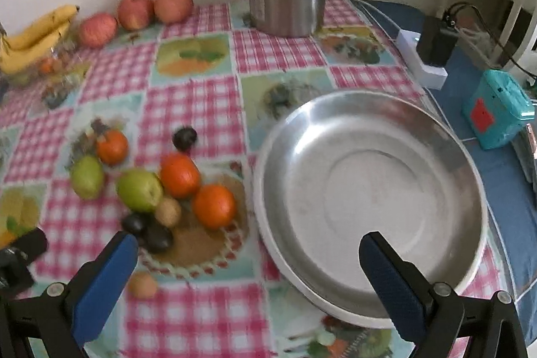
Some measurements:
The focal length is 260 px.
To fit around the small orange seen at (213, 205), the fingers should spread 0.036 meters.
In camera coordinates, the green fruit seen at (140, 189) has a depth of 0.210 meters.
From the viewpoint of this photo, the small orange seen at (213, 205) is 0.205 meters away.
